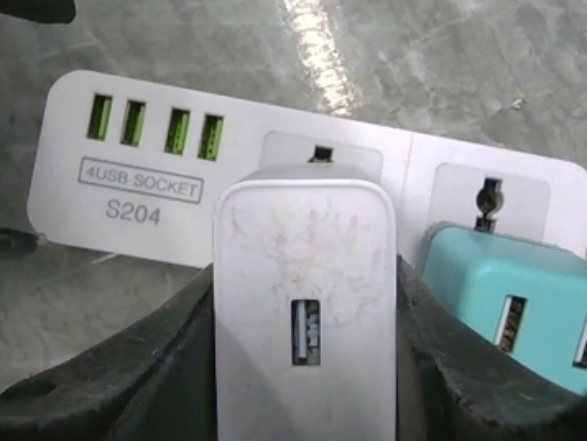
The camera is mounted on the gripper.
Q1. Between point (476, 81) and point (265, 232), which is nearer the lens?
A1. Point (265, 232).

Q2. Which is closer to the camera if you compare point (573, 104) and point (522, 390)?
A2. Point (522, 390).

Q3. In this picture, how far from the camera is point (337, 79)?
A3. 21.1 cm.

Q4. Find the depth of point (500, 56).
A4. 21.1 cm.

Q5. In the actual world, point (476, 81) is how far from point (573, 104)?
A5. 3.4 cm.

Q6. What is the distance between the camera and point (285, 13)?
A6. 21.0 cm.

Q7. I want to know how far point (500, 56) is from point (285, 13).
A7. 7.3 cm.

